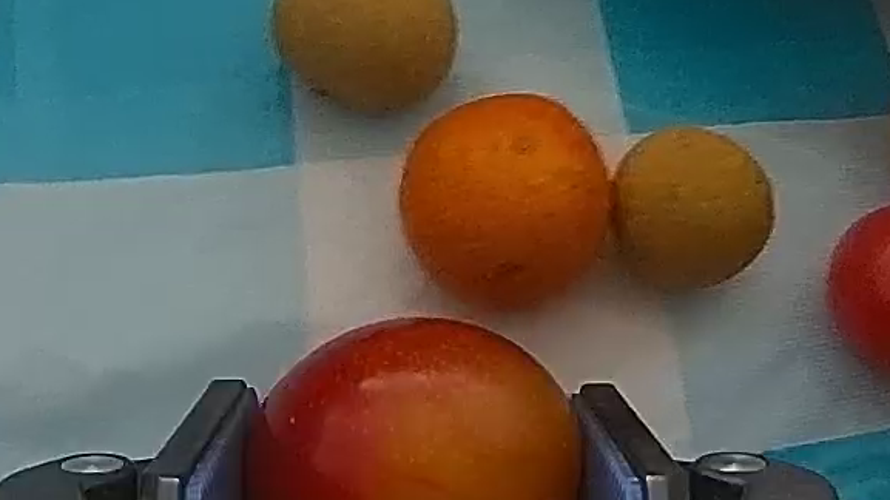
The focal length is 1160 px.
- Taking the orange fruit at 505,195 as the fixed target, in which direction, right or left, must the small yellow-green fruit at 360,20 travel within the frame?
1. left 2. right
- 2
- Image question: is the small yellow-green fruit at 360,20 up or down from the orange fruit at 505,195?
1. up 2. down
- 1
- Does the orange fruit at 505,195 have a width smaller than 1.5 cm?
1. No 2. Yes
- 1
